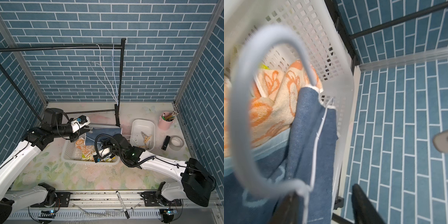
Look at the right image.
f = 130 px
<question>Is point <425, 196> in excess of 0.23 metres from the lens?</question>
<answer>yep</answer>
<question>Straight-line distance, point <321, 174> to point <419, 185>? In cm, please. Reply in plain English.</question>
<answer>The segment joining point <321, 174> and point <419, 185> has a length of 47.7 centimetres.</answer>
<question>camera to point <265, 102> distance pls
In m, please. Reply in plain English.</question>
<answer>Point <265, 102> is at a depth of 0.123 metres.</answer>
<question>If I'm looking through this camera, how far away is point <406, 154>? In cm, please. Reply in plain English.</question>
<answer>The camera is separated from point <406, 154> by 56.0 centimetres.</answer>
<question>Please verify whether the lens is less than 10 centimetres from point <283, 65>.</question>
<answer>nope</answer>
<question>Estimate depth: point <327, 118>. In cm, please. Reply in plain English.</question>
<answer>Relative to the camera, point <327, 118> sits at a depth of 23.4 centimetres.</answer>
